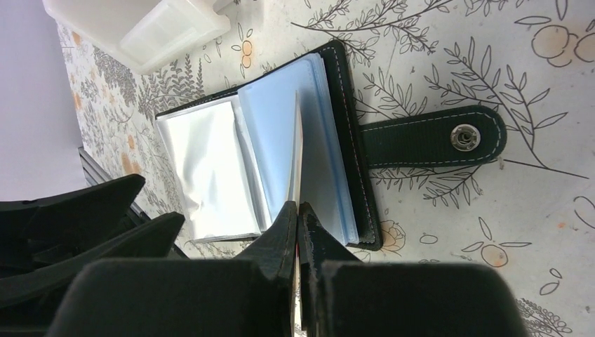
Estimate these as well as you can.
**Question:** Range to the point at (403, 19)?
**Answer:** ~11.9 cm.

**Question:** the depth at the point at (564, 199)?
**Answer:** ~9.8 cm.

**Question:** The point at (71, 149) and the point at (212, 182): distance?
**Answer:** ~59.0 cm.

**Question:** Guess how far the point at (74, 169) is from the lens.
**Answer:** ~64.2 cm.

